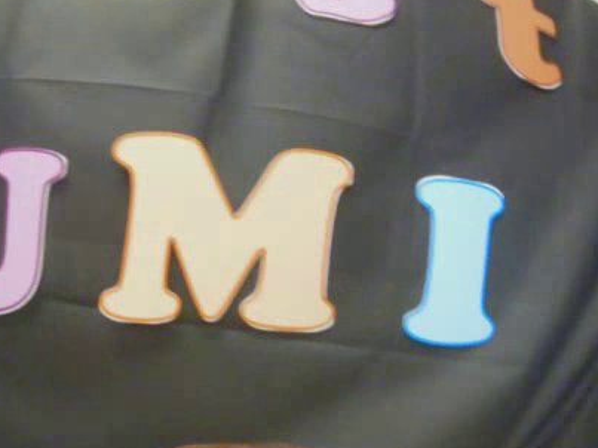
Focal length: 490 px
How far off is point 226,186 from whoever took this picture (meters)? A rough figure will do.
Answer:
Approx. 0.70 meters.
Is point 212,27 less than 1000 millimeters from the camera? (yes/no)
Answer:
Yes.
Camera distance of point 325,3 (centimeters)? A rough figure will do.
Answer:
Approx. 78 centimeters.
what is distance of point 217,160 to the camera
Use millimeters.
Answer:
Approx. 696 millimeters.
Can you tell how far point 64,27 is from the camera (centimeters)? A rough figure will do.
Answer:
Approx. 64 centimeters.
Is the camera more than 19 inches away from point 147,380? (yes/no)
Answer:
Yes.
